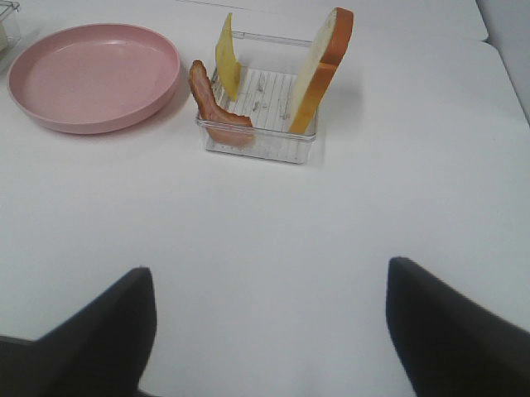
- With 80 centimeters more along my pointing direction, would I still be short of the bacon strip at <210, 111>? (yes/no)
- no
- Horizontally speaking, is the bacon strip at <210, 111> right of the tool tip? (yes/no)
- no
